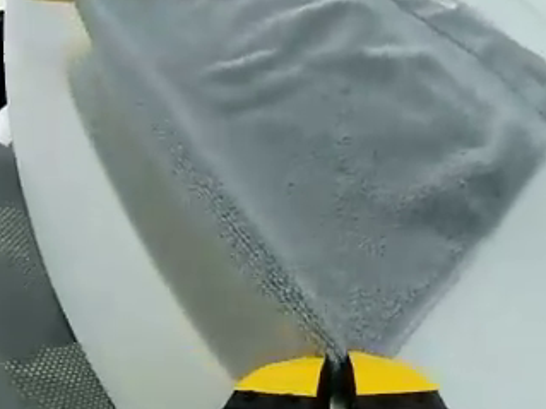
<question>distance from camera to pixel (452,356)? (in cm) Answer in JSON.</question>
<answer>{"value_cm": 16.2}</answer>
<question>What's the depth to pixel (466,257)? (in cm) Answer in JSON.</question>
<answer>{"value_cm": 18.5}</answer>
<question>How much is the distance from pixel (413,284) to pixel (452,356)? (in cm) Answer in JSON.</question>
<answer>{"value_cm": 4.6}</answer>
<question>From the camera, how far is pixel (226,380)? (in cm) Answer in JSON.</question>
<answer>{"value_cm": 16.4}</answer>
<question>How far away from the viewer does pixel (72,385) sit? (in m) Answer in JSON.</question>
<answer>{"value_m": 0.159}</answer>
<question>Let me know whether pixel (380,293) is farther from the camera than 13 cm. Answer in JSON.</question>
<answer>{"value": true}</answer>
